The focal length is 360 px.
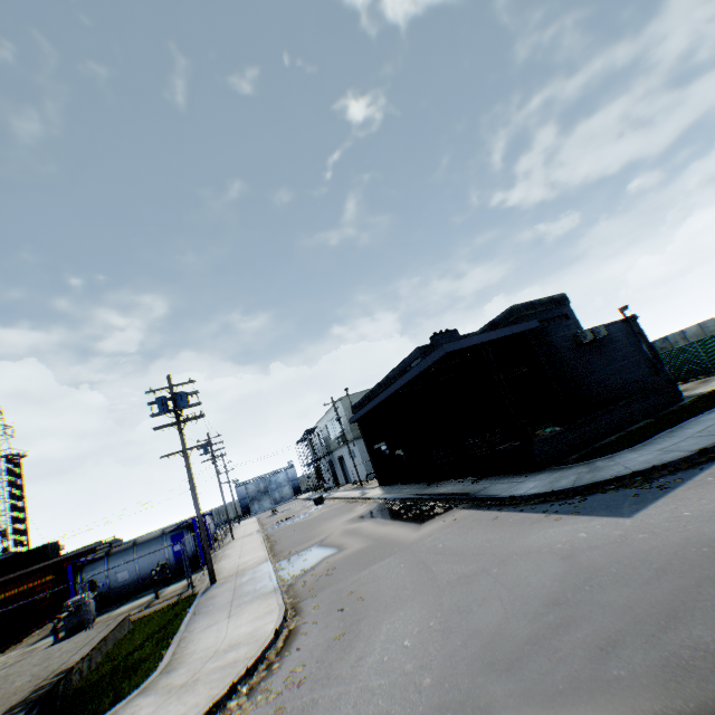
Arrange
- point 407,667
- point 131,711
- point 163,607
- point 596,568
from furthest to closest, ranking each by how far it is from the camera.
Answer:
point 163,607 > point 131,711 > point 596,568 > point 407,667

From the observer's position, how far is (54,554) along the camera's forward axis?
4062 cm

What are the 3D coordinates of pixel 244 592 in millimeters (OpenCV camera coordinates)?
(-3858, 8002, 12164)

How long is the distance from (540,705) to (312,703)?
130 inches

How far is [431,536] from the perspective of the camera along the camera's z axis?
444 inches

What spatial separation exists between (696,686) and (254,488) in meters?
72.0

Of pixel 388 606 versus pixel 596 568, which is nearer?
pixel 596 568

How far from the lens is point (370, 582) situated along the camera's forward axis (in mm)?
9289

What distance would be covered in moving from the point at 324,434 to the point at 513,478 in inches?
1626

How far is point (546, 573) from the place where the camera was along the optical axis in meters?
6.45

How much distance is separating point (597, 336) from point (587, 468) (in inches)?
365

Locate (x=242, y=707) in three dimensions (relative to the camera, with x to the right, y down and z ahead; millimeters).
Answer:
(-1854, 5671, 5789)

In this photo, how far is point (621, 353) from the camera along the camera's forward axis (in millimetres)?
18859

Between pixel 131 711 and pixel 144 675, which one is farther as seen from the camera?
pixel 144 675

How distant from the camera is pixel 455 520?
12.2 metres

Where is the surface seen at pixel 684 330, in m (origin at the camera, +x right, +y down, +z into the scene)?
(26.41, -2.21, 28.89)

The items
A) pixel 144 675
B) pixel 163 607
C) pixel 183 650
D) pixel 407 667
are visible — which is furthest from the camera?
pixel 163 607

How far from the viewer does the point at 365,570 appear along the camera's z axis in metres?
10.4

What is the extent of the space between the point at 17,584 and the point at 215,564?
10.6 m

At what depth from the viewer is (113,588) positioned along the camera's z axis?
20812mm

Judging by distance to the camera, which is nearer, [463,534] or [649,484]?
[649,484]

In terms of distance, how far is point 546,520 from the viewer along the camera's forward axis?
29.7ft

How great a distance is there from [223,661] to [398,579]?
409 centimetres
